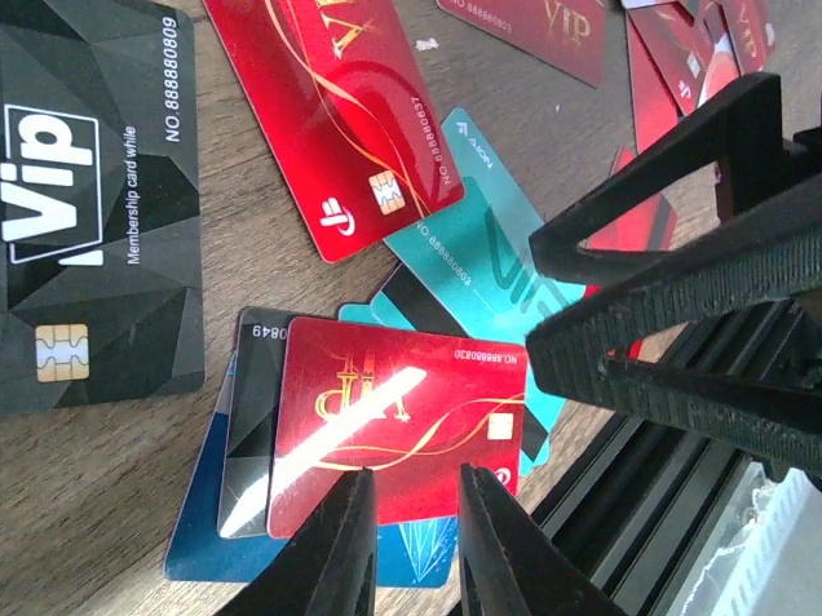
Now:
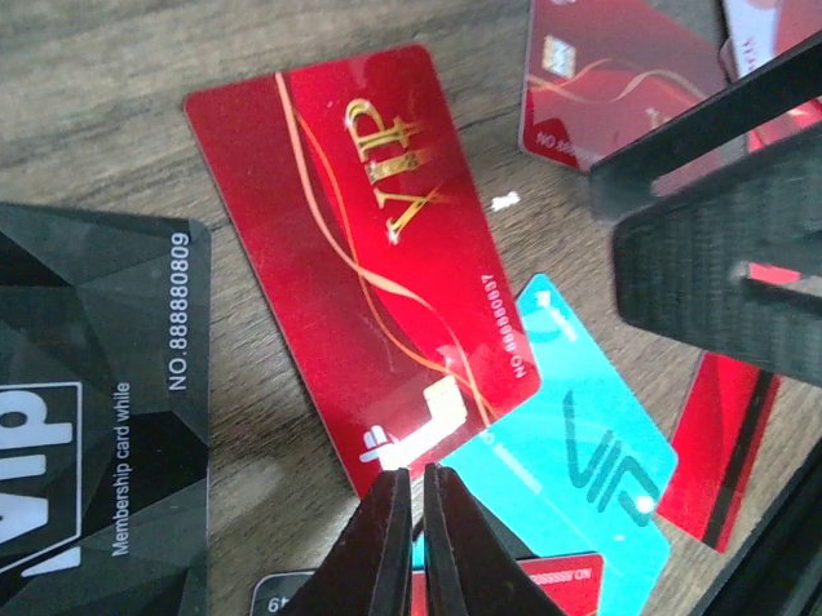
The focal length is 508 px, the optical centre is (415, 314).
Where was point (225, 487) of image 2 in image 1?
[214, 228]
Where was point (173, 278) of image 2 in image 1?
[166, 52]
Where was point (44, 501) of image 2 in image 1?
[73, 208]
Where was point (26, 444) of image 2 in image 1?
[57, 160]
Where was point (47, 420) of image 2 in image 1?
[72, 144]
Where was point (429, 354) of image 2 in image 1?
[372, 150]
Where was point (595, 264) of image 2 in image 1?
[504, 110]
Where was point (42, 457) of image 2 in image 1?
[69, 172]
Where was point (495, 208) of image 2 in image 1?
[419, 48]
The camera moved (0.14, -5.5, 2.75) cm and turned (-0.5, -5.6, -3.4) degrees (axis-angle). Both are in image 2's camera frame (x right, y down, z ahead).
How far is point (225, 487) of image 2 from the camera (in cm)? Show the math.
Same point in image 1: (214, 228)
Lens distortion: small
Without the rotation = (214, 228) rotated by (0.5, 5.6, 3.4) degrees = (274, 216)
Shift in y = 216 - 487 = -271 px
Pixels from centre = 216 - 314 = -98 px
Depth = (focal length * move down - pixels from centre * move ahead) / shift = (508 * (-5.5) - (-98) * 2.75) / (-271) = (-2794 - (-269.5)) / (-271) = -2524.5 / (-271) = 9.3 cm
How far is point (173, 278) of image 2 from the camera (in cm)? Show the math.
Same point in image 1: (166, 52)
Lens distortion: small
Without the rotation = (166, 52) rotated by (0.5, 5.6, 3.4) degrees = (239, 45)
Shift in y = 45 - 278 = -233 px
Pixels from centre = 45 - 314 = -269 px
Depth = (focal length * move down - pixels from centre * move ahead) / shift = (508 * (-5.5) - (-269) * 2.75) / (-233) = (-2794 - (-739.75)) / (-233) = -2054.25 / (-233) = 8.8 cm
